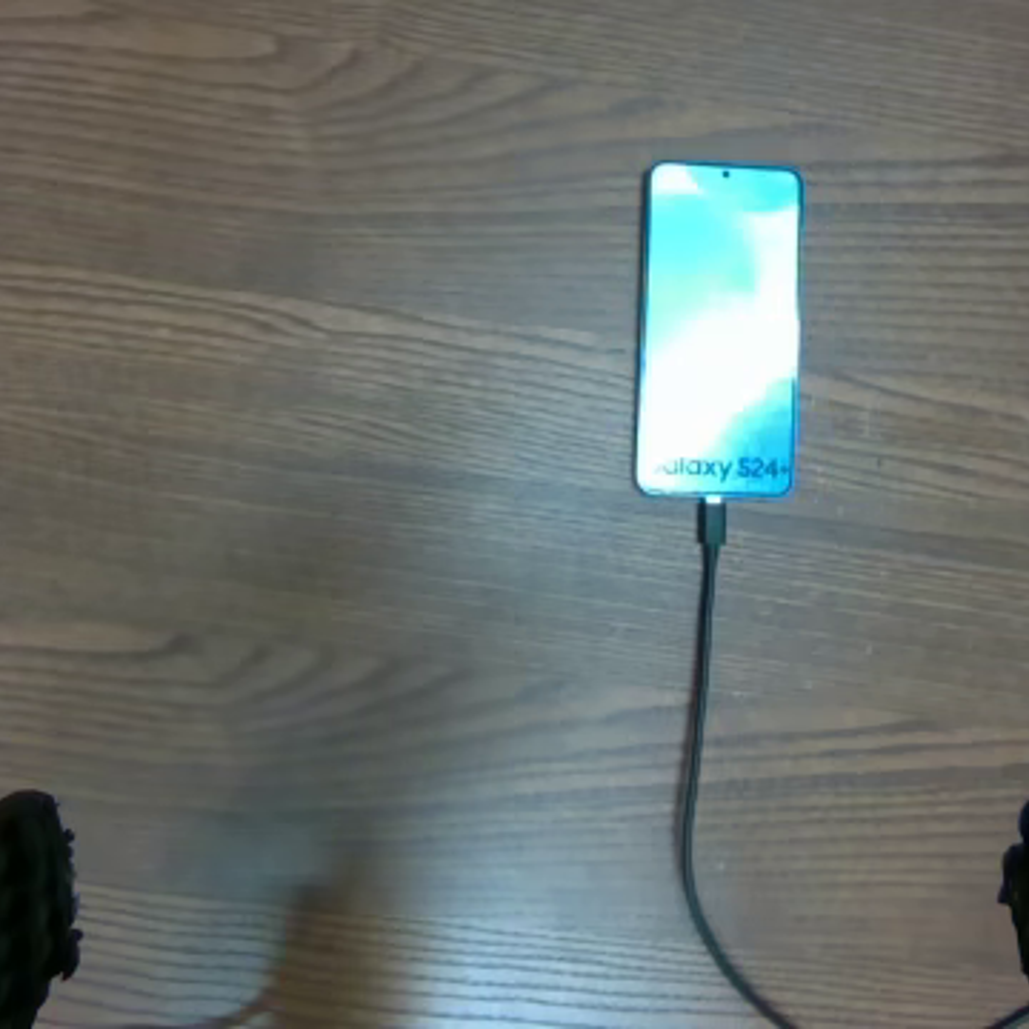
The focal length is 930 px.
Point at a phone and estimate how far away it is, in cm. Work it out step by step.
Pixel: (721, 238)
Endpoints: (714, 494), (726, 166)
Span in pixels = √((726 - 714)² + (494 - 166)²) = 328 px
Actual span ≈ 15.6 cm
Distance = focal length · actual span / span in pixels = 930 · 15.6 / 328 = 44.2 cm
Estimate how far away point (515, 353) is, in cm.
44.1
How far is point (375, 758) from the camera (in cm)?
43.7
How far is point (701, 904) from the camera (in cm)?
44.7
